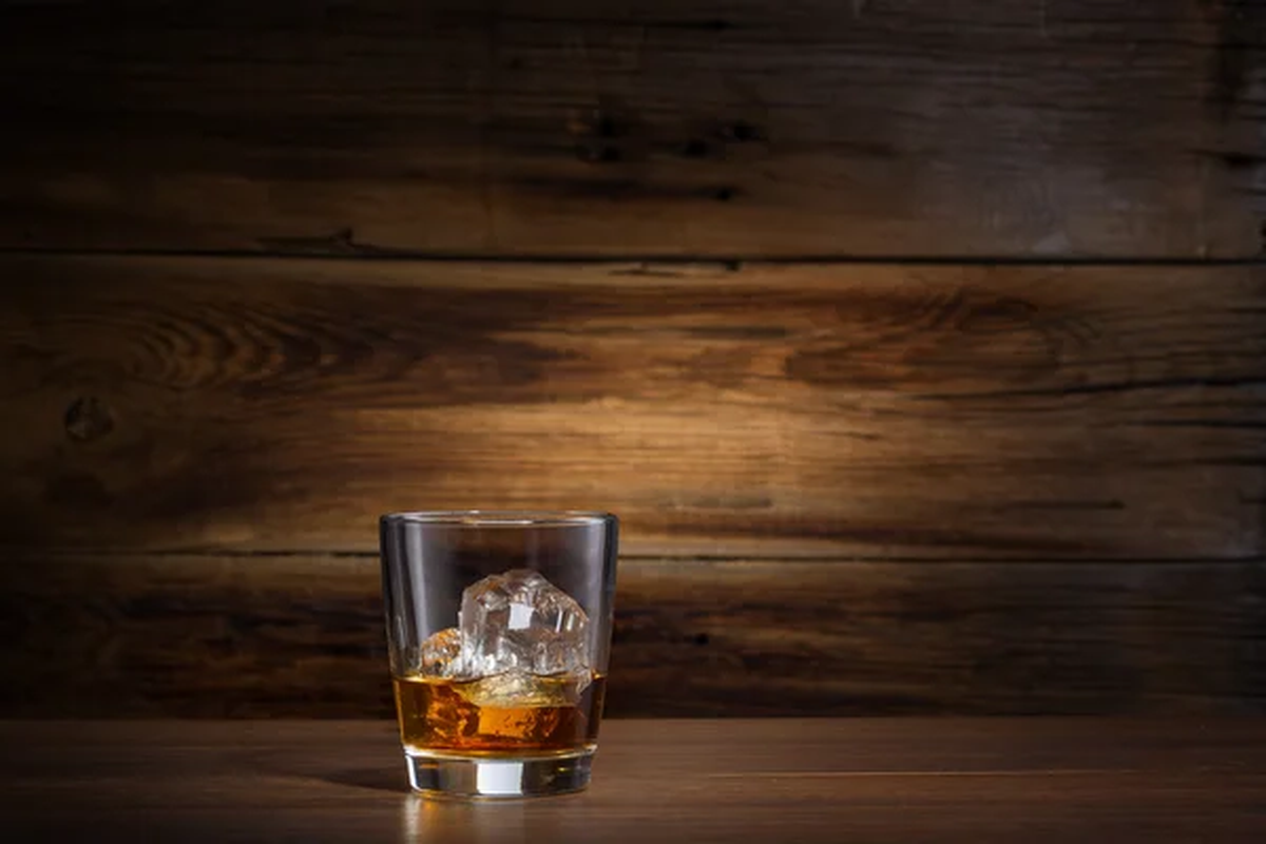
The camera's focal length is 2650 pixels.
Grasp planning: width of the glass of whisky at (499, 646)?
7.7 cm
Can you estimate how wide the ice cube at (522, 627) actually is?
4.5 cm
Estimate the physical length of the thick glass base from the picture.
6.3 cm
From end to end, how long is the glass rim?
8.3 cm
